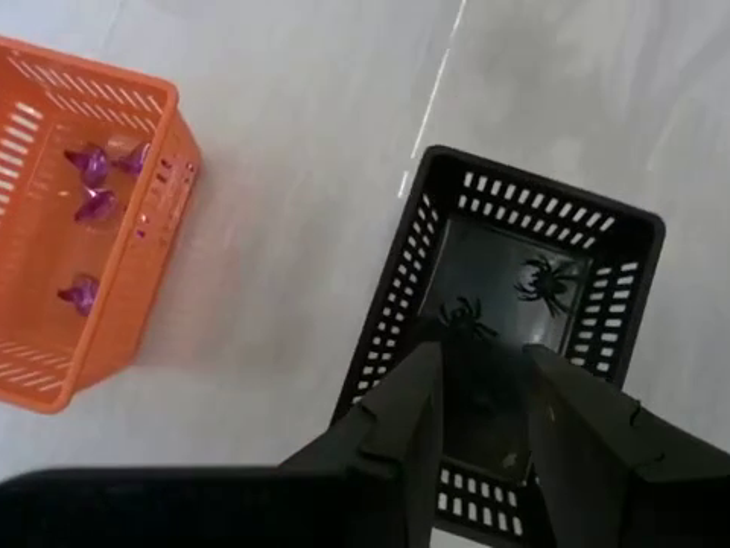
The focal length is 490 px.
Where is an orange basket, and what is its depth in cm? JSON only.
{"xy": [41, 101], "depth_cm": 26.2}
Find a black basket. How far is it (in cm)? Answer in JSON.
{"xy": [490, 215], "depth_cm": 25.8}
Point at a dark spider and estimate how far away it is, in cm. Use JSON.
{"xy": [548, 280], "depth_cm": 26.3}
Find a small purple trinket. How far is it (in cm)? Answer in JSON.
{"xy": [81, 294], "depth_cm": 26.1}
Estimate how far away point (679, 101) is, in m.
0.279
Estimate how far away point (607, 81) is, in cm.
28.0
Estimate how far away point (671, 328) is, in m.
0.264
